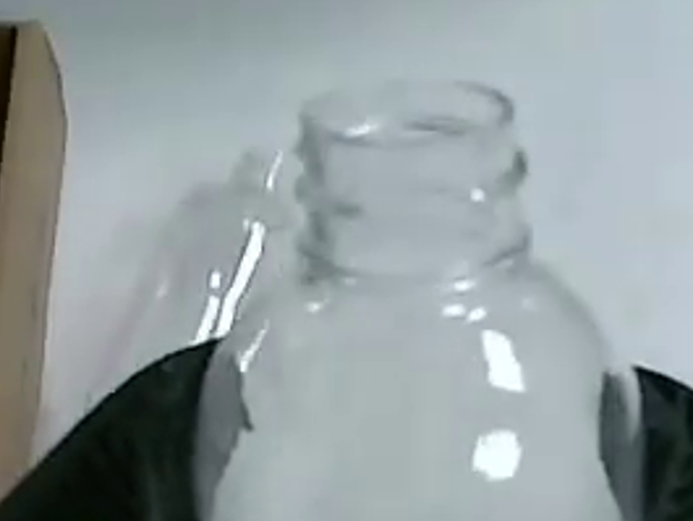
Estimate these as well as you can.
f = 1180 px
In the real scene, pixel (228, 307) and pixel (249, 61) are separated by 3.6 in, point to point.
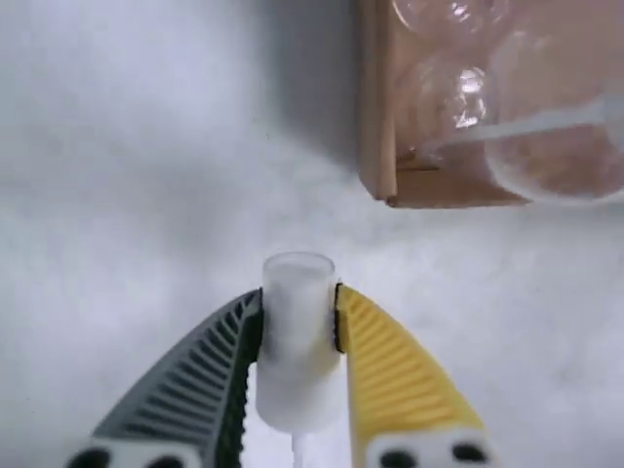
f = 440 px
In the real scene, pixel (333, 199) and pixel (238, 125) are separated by 1.9 in, point to point.
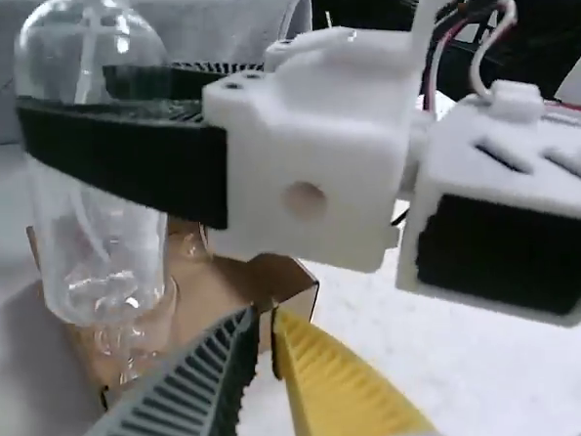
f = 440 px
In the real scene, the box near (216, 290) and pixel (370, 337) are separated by 4.9 in, point to point.
